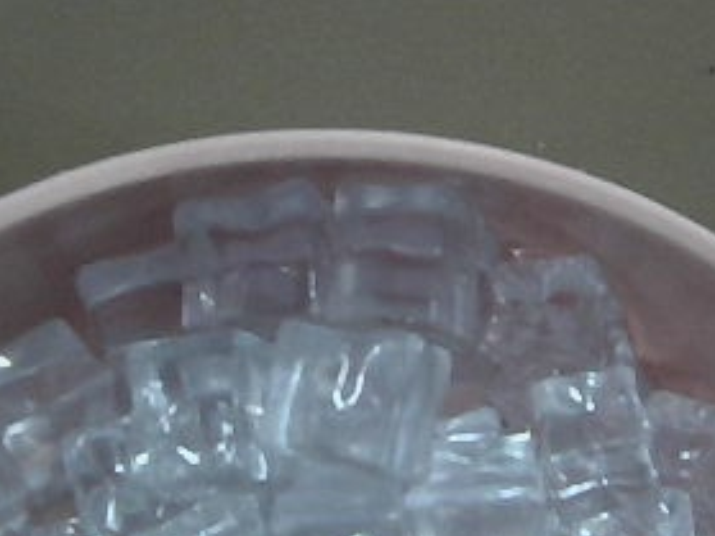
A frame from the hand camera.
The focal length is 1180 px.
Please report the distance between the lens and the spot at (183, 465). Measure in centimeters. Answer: About 19.7 centimeters
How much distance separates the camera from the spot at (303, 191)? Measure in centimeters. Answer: About 18.7 centimeters
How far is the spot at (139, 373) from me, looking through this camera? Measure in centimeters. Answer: About 19.6 centimeters
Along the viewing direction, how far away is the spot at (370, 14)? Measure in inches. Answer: About 9.5 inches
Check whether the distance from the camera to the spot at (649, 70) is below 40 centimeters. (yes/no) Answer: Yes
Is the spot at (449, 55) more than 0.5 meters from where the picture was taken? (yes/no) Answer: No
